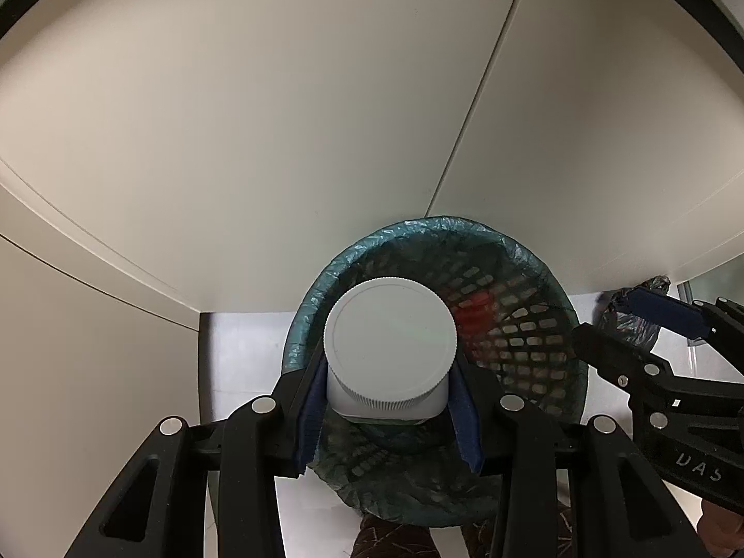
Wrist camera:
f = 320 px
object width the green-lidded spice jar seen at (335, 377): green-lidded spice jar not visible
